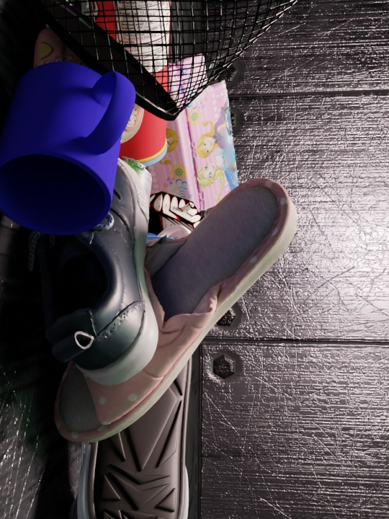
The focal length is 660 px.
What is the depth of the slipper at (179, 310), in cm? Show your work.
Edge pixels: (274, 182), (61, 435)
True size across the view ≈ 27.1 cm
Size in the image = sqrt((274 - 61)^2 + (435 - 182)^2) = 331 px
Distance = focal length * true size / size in the image = 660 * 27.1 / 331 = 54.0 cm
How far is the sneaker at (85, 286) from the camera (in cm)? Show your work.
Edge pixels: (119, 159), (129, 378)
True size across the view ≈ 17.2 cm
Size in the image = sqrt((129 - 119)^2 + (378 - 159)^2) = 219 px
Distance = focal length * true size / size in the image = 660 * 17.2 / 219 = 51.8 cm
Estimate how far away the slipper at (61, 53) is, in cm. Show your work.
Edge pixels: (36, 41), (138, 130)
True size across the view ≈ 11.6 cm
Size in the image = sqrt((138 - 36)^2 + (130 - 41)^2) = 135 px
Distance = focal length * true size / size in the image = 660 * 11.6 / 135 = 56.7 cm
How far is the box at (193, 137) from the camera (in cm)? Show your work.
Edge pixels: (210, 84), (209, 207)
True size across the view ≈ 17.0 cm
Size in the image = sqrt((210 - 209)^2 + (207 - 84)^2) = 123 px
Distance = focal length * true size / size in the image = 660 * 17.0 / 123 = 91.2 cm
